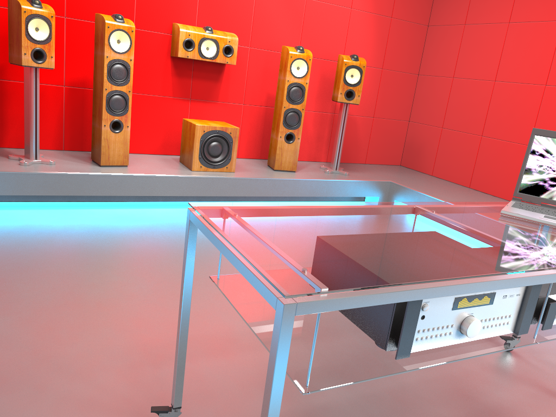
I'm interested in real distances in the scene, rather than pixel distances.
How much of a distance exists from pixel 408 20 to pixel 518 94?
1434mm

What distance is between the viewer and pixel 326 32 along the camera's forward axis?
456cm

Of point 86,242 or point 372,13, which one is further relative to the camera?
point 372,13

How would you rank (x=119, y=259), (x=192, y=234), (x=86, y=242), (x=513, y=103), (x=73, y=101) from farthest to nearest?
(x=513, y=103) → (x=73, y=101) → (x=86, y=242) → (x=119, y=259) → (x=192, y=234)

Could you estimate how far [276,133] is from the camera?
4.14 m

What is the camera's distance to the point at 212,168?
3.79 meters

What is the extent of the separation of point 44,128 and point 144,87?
32.9 inches

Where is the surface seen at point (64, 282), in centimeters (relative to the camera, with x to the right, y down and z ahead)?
(-99, 34, 222)

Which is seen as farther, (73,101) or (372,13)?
(372,13)

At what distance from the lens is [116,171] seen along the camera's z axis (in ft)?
11.1

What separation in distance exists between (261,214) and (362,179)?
3.21 metres

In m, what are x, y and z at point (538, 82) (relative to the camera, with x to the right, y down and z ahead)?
(2.16, -1.04, 3.99)

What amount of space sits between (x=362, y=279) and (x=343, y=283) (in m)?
0.05

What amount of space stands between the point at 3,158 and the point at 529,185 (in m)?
3.22

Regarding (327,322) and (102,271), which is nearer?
(327,322)

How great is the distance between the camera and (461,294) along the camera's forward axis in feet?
3.27

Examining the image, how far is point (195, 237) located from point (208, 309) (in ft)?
3.16

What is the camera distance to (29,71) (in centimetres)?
314

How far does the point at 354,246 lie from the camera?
108 centimetres

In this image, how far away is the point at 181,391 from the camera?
1390 mm

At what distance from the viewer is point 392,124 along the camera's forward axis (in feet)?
17.2

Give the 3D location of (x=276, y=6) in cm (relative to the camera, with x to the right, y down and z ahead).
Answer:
(-2, -179, 427)

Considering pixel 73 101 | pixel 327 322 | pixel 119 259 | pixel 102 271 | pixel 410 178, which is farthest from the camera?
pixel 410 178
